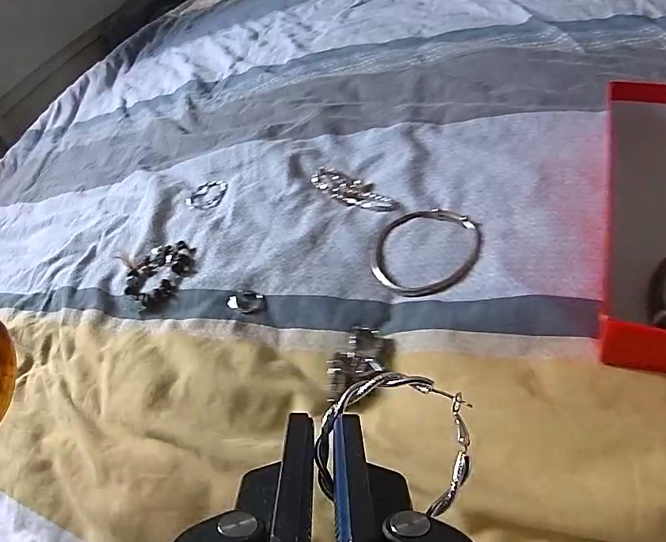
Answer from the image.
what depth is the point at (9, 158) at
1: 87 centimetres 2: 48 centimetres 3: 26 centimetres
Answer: 1
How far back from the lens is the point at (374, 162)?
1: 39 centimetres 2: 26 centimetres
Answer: 1
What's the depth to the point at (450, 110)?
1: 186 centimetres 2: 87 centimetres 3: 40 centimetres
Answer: 3
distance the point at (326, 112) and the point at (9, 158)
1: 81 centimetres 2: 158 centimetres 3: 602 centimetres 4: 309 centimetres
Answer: 1
